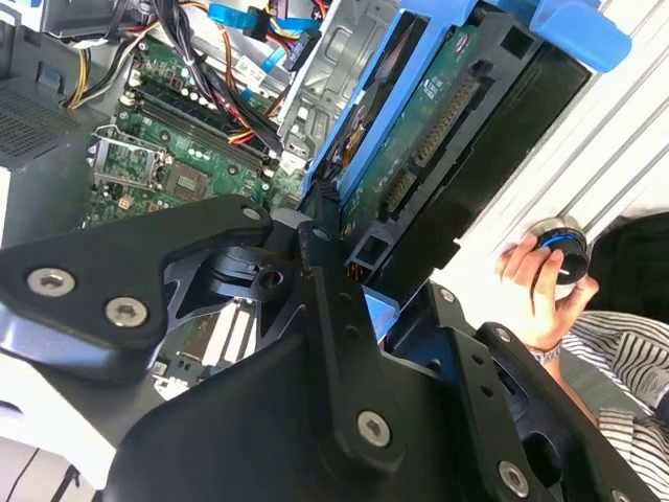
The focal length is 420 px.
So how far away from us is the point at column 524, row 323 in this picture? About 0.482m.
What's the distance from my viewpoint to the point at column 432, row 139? About 0.106m.
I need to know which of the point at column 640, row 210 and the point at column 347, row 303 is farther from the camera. The point at column 640, row 210.
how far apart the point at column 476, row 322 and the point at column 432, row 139 About 0.506m.
